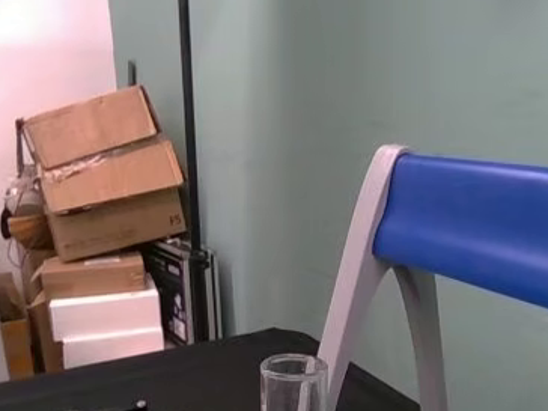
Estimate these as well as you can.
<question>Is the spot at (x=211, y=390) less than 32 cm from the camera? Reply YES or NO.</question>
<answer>NO</answer>
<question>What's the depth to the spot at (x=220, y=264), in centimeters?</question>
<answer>174.9 cm.</answer>
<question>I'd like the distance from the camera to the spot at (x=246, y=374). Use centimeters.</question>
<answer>Somewhere near 68.4 cm.</answer>
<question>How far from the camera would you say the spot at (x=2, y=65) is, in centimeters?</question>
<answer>It's 241.3 cm away.</answer>
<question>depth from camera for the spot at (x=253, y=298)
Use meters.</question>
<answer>1.583 m from the camera.</answer>
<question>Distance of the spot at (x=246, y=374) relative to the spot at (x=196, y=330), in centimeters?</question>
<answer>It comes to 75.2 cm.</answer>
